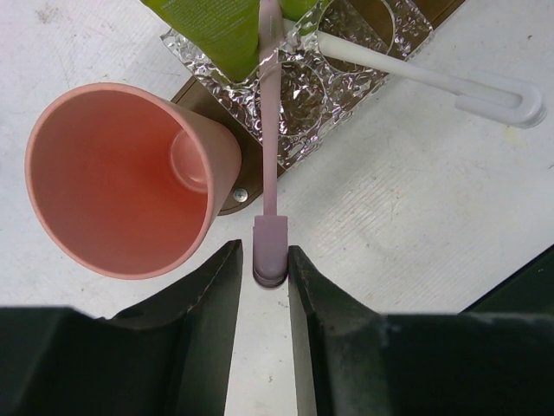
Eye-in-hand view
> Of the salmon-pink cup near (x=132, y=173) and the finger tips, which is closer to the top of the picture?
The salmon-pink cup near (x=132, y=173) is closer to the top edge than the finger tips.
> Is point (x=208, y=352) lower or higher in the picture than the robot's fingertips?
In the picture, point (x=208, y=352) appears lower than the robot's fingertips.
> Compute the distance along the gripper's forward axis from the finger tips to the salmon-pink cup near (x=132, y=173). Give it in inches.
3.1 in more.
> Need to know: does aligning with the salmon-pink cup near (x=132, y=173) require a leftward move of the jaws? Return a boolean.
True
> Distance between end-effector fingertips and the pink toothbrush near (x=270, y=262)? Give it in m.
My estimate: 0.013 m.
